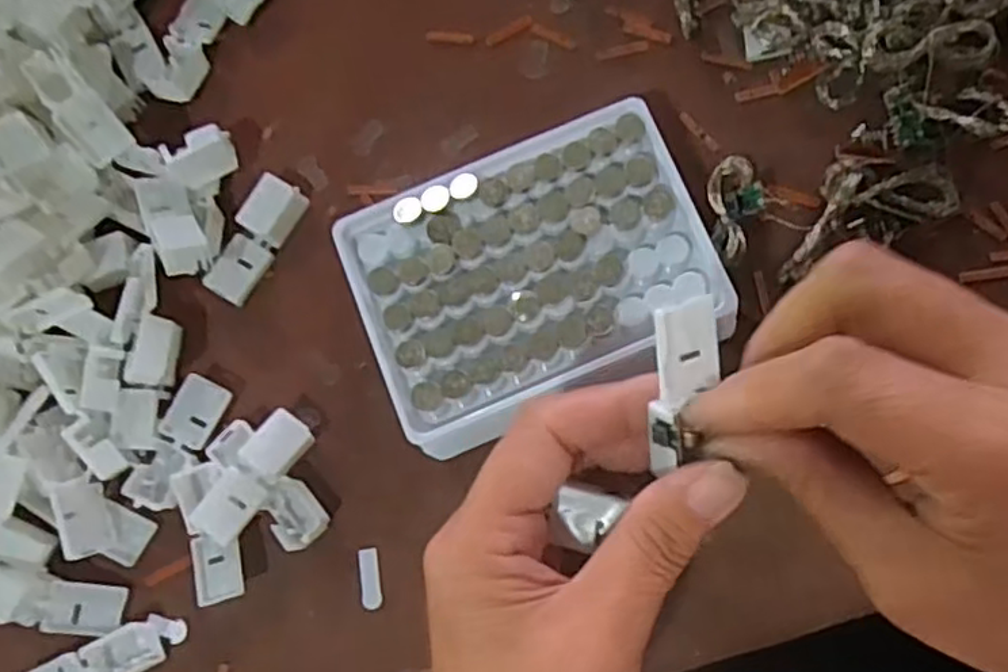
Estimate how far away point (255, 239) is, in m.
0.335
